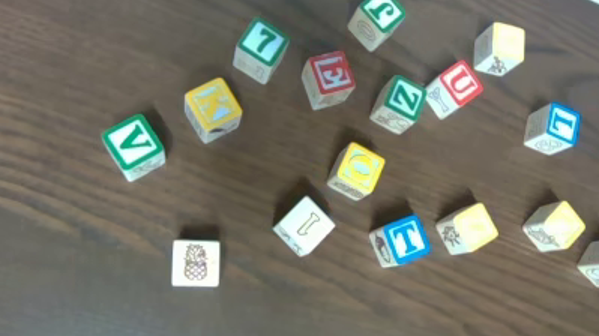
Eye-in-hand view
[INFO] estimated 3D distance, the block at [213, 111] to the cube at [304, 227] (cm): 10
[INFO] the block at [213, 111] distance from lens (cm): 34
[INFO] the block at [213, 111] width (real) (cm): 4
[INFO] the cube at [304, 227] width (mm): 34
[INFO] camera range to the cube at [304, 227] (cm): 34
